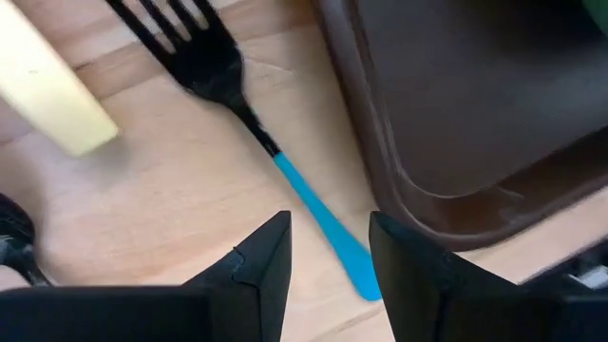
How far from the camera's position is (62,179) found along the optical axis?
11.4 centimetres

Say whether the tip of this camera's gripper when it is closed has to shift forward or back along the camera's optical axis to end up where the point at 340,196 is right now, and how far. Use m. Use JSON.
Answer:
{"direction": "forward", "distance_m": 0.044}

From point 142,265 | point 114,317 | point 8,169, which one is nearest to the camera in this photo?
point 114,317

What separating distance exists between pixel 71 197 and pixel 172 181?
1.45 inches

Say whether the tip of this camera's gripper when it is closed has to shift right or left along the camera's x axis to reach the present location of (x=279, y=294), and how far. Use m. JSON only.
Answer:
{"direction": "left", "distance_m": 0.017}

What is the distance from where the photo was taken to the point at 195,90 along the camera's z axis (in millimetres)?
114

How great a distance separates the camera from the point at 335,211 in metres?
0.156

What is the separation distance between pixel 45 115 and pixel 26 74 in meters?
0.012

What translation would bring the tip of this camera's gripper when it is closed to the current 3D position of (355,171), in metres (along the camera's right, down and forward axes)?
(0.014, -0.020, 0.040)

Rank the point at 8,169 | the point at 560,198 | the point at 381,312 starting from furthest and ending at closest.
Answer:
the point at 381,312 > the point at 560,198 > the point at 8,169

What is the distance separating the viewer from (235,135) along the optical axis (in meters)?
0.126

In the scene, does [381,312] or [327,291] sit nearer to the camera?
[327,291]

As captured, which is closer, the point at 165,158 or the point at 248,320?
the point at 248,320

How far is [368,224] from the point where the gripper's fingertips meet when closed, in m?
0.061

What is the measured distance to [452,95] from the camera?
0.479 feet

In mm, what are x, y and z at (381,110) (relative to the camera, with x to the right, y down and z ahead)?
(33, -28, 137)

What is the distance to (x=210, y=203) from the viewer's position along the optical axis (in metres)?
0.135

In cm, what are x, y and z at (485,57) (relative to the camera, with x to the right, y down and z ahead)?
(8.4, -5.4, 14.2)

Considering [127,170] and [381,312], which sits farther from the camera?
[381,312]

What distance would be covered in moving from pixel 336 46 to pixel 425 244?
0.245 feet

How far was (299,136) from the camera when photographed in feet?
0.441

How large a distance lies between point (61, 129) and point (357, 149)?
11.4 cm

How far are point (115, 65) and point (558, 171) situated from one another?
21.9 cm

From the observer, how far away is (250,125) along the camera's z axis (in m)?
0.125

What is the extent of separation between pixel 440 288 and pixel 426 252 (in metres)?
0.014

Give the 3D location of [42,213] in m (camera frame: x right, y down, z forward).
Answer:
(-0.101, 0.015, 0.117)

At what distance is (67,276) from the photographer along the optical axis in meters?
0.130
